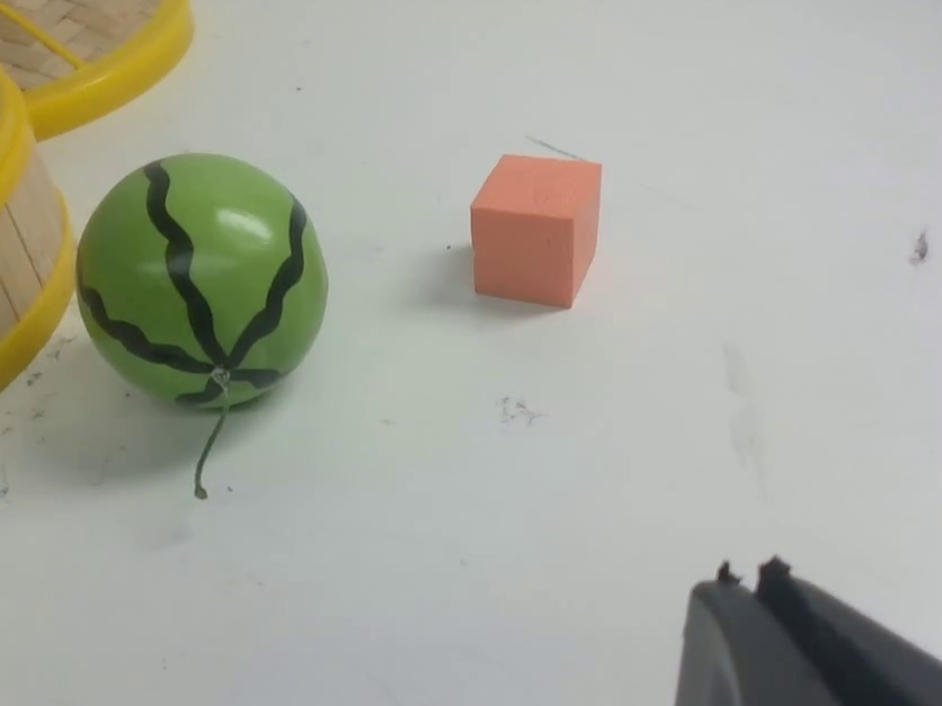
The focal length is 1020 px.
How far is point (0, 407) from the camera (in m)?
0.341
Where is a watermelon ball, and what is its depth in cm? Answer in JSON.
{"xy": [202, 277], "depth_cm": 27.5}
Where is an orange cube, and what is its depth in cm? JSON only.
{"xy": [536, 202], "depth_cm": 32.3}
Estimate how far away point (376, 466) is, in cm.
29.5
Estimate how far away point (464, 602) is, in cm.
25.6
